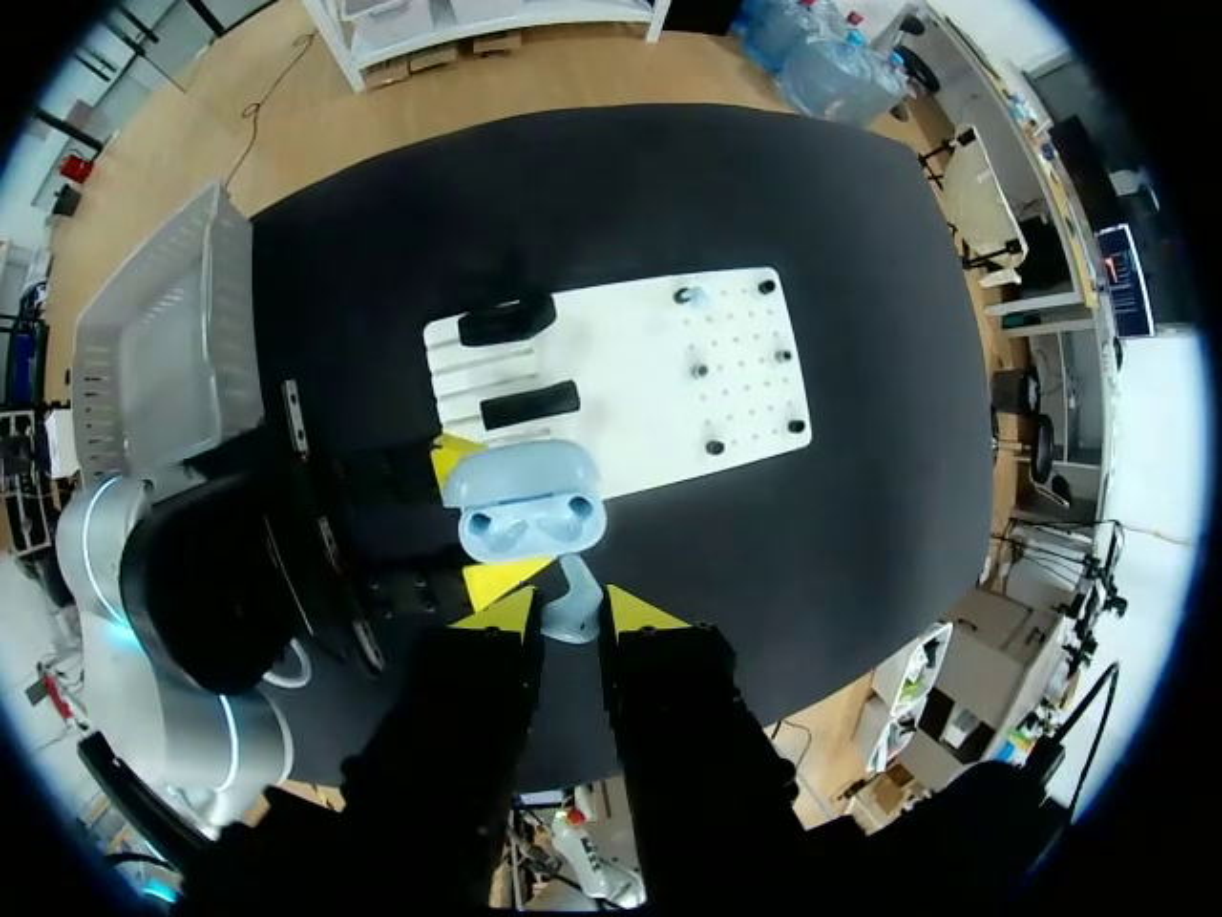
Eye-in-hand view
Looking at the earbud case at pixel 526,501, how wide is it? 0.04 meters
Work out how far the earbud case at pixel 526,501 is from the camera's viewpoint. 0.12 meters
